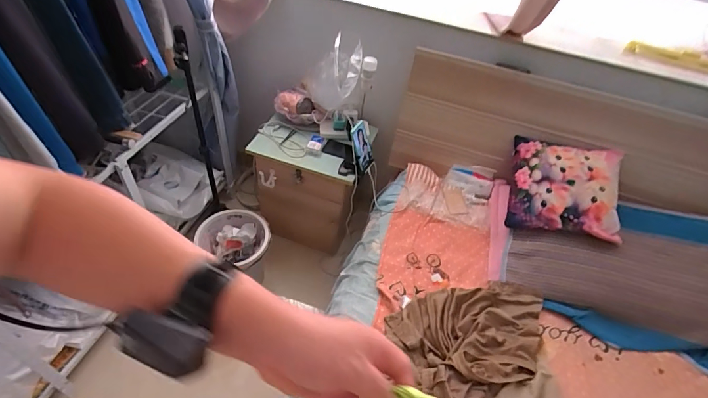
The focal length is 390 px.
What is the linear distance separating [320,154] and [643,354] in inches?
45.54

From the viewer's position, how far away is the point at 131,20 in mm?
905

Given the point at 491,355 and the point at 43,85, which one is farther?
the point at 491,355

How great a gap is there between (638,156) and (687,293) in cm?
44.0

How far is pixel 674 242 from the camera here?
1126mm

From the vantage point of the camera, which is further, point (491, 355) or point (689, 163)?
point (689, 163)

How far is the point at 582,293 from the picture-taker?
1134 mm

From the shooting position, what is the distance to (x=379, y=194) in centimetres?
144.3

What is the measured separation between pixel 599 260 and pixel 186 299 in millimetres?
1200

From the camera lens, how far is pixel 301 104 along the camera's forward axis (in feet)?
5.104

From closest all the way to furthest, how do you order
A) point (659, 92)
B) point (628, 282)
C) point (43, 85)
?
point (43, 85)
point (628, 282)
point (659, 92)

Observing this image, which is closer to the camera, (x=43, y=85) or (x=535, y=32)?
(x=43, y=85)

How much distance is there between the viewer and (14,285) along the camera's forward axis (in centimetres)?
115.6

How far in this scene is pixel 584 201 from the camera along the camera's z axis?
45.64 inches

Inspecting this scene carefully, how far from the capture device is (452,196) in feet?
4.566

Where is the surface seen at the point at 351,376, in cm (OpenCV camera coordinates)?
(-0.2, 13.2, 29.1)

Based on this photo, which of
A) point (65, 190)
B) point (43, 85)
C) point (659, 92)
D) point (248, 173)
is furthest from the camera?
point (248, 173)

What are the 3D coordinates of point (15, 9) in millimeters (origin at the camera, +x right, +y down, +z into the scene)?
(-606, -339, 701)

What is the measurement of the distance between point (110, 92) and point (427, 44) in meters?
0.983

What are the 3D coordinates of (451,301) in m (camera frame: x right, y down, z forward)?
(0.272, 0.287, 1.093)

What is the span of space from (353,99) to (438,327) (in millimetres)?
885

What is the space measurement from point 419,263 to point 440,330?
225 mm

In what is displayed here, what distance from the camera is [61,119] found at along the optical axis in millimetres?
898
